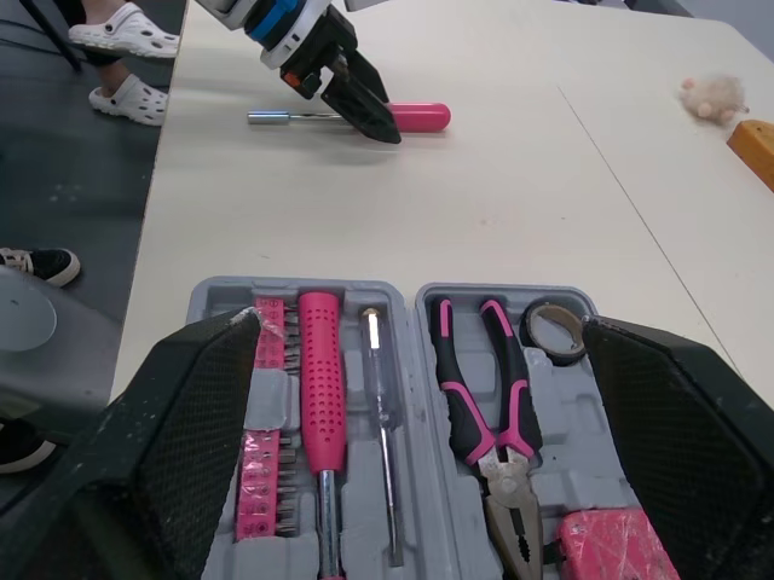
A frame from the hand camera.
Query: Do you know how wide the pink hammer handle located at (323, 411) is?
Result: 2.1 centimeters
